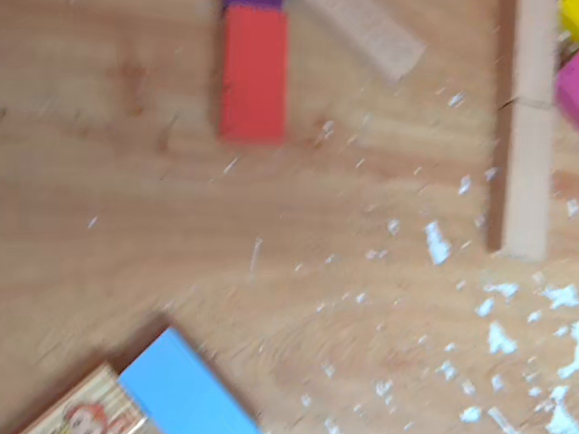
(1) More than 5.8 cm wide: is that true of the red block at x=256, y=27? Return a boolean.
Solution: False
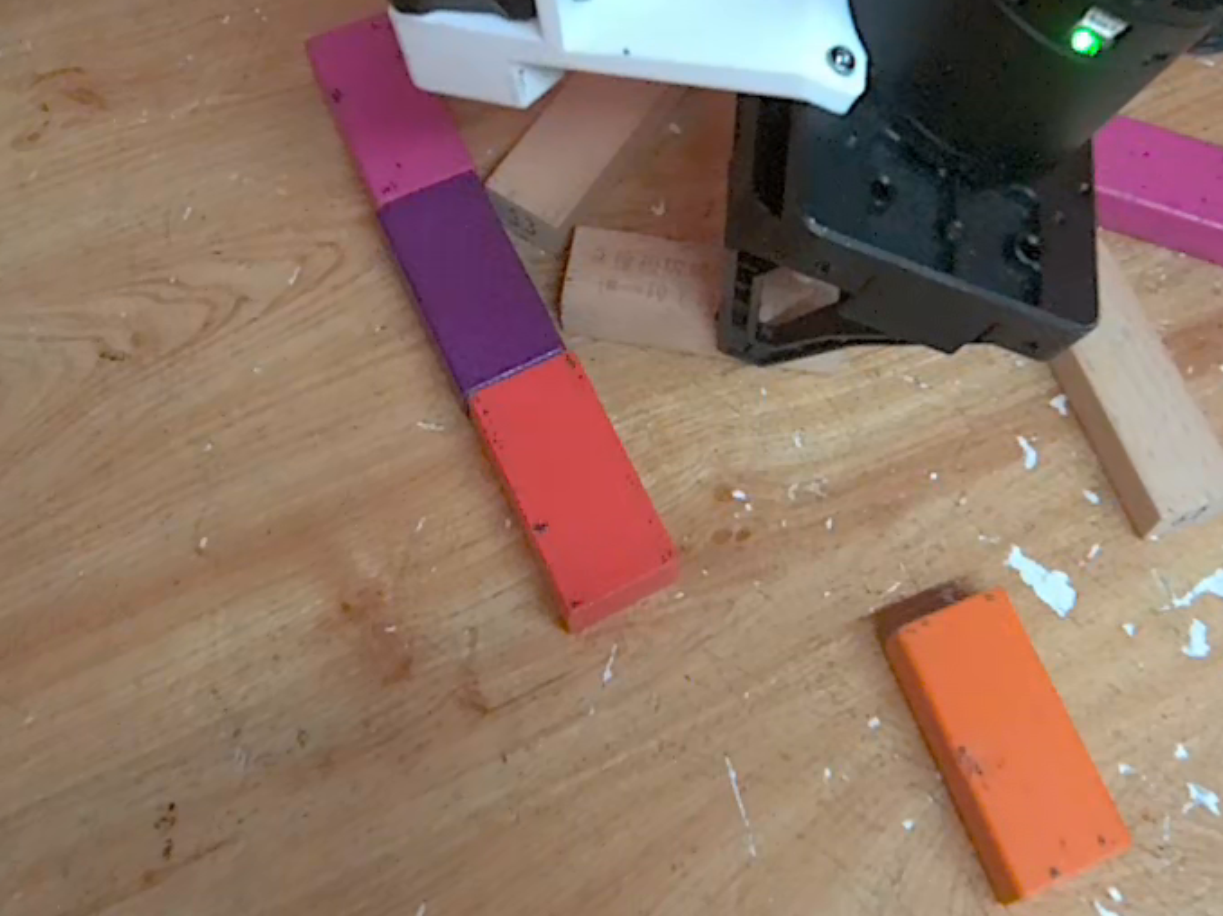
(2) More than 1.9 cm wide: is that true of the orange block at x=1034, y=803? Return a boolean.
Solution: True
